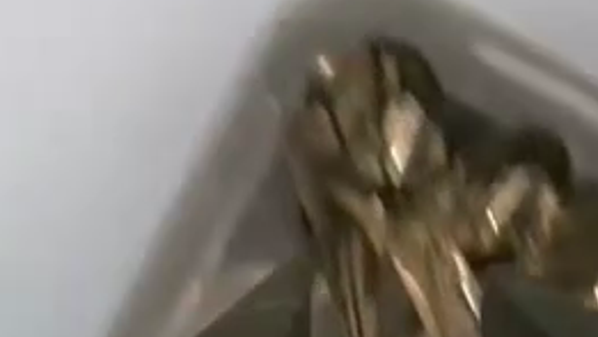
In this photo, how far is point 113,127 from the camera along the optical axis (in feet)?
0.779

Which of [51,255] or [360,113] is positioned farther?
[51,255]

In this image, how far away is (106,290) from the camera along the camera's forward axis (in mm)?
243

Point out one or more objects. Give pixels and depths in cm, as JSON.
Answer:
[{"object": "tray", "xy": [195, 239], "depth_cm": 24.0}]

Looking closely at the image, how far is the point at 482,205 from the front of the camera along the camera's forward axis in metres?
0.211

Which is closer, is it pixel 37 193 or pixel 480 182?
pixel 480 182

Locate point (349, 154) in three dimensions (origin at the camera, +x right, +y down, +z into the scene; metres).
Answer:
(0.014, -0.004, 0.210)

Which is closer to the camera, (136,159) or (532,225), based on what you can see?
(532,225)

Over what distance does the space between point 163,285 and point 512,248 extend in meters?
0.110

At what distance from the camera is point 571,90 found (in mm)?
230

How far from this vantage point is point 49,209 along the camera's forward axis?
9.50 inches

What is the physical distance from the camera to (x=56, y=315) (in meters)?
0.245

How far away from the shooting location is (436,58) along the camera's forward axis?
230mm

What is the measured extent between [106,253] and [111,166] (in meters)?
0.028

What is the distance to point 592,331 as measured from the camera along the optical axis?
3.14 inches

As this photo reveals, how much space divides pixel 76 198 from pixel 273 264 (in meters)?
0.066

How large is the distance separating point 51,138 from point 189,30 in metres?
0.056

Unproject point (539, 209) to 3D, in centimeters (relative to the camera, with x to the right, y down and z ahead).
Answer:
(7.1, 1.2, 21.5)
